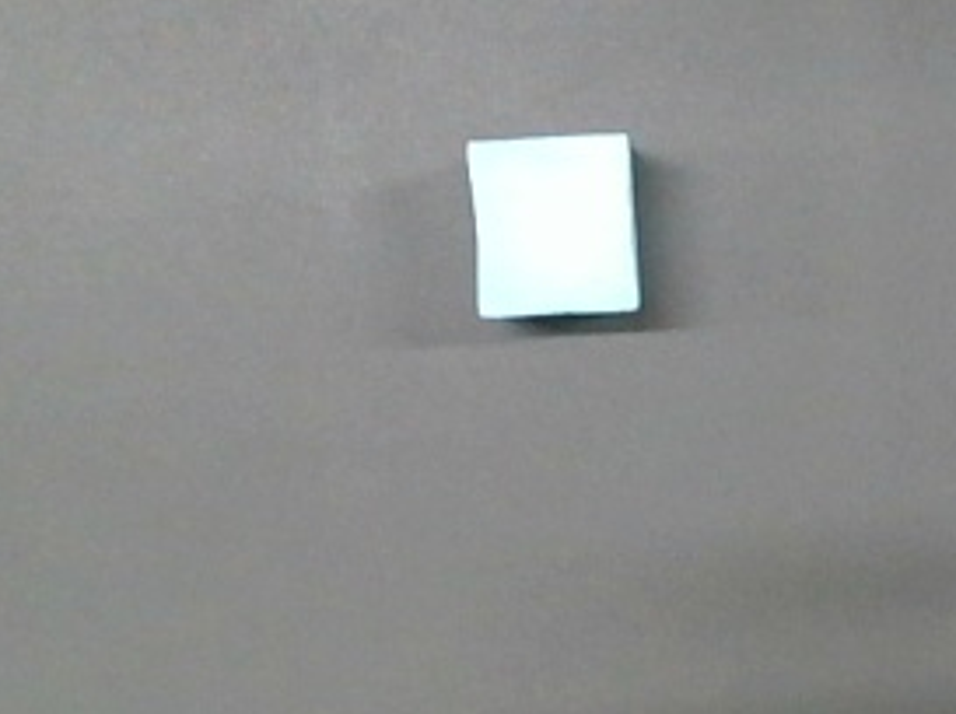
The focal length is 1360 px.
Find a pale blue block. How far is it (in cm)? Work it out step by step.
Location: (555, 197)
Endpoints: (547, 136), (559, 314)
Apparent size = √((559 - 547)² + (314 - 136)²) = 178 px
Physical size ≈ 6.2 cm
Distance = focal length · physical size / apparent size = 1360 · 6.2 / 178 = 47.4 cm
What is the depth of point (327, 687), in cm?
57.2
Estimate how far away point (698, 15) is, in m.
0.524
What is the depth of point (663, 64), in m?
0.527
